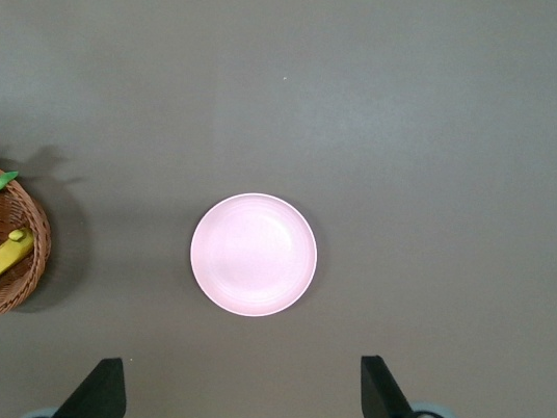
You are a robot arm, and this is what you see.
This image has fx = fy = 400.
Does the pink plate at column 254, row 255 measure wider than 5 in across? yes
